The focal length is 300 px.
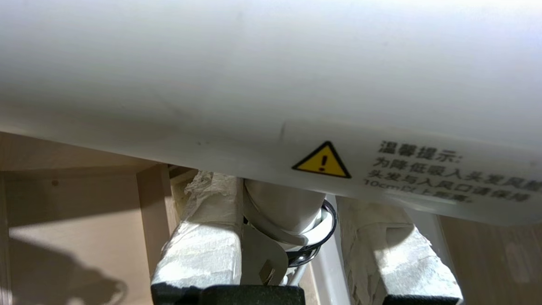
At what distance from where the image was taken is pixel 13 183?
1.741 feet

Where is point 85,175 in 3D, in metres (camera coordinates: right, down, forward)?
(-0.385, 0.048, 0.611)

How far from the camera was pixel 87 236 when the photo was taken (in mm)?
596

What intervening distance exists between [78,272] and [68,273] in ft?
0.058

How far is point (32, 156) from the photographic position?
0.355 meters

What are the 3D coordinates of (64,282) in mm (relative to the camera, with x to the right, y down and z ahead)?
(-390, 245, 549)

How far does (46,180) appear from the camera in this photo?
1.873 feet

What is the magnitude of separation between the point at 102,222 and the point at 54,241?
0.297ft

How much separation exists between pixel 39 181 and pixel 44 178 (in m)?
0.010

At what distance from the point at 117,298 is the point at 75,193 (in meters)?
0.234

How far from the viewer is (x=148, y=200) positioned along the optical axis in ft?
2.184

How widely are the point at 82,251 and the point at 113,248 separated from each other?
6.0 cm

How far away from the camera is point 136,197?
68.7 centimetres

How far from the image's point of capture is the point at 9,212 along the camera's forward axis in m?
0.514

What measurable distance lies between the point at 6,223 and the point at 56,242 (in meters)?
0.147

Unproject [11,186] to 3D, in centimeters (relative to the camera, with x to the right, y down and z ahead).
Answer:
(-47.1, 6.2, 52.9)

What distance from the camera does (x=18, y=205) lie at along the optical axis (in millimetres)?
528

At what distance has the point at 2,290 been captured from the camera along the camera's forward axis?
1.309 feet
